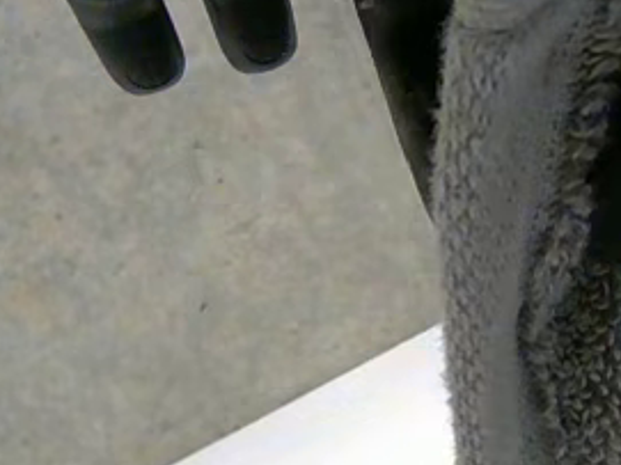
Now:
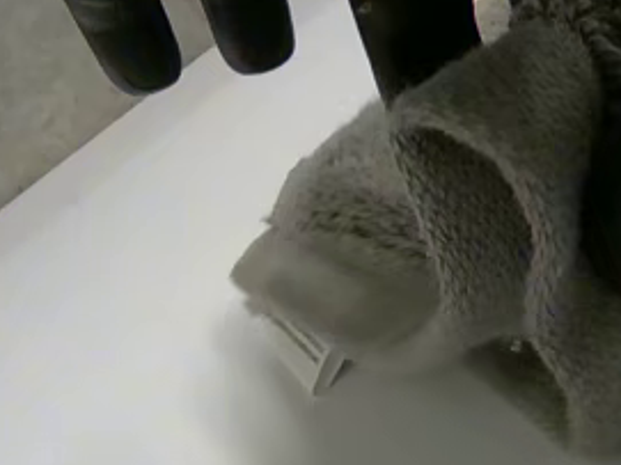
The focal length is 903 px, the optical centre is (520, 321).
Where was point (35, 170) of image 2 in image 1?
[315, 380]
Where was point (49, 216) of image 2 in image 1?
[332, 431]
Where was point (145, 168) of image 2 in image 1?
[414, 414]
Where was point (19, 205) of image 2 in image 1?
[302, 409]
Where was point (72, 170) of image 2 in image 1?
[347, 391]
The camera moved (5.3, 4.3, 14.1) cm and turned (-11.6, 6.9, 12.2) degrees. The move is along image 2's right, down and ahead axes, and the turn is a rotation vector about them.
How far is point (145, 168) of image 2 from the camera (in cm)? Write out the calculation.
Same point in image 1: (414, 414)
Lens distortion: small
Corrected for the turn = (414, 414) rotated by (11.6, -6.9, -12.2) degrees = (306, 264)
Shift in x = 306 - 145 = 161 px
Pixels from centre = 306 - 520 = -214 px
Depth = (focal length * move right - pixels from centre * move ahead) / shift = (903 * 5.3 - (-214) * 14.1) / 161 = (4785.9 - (-3017.4)) / 161 = 7803.3 / 161 = 48.5 cm
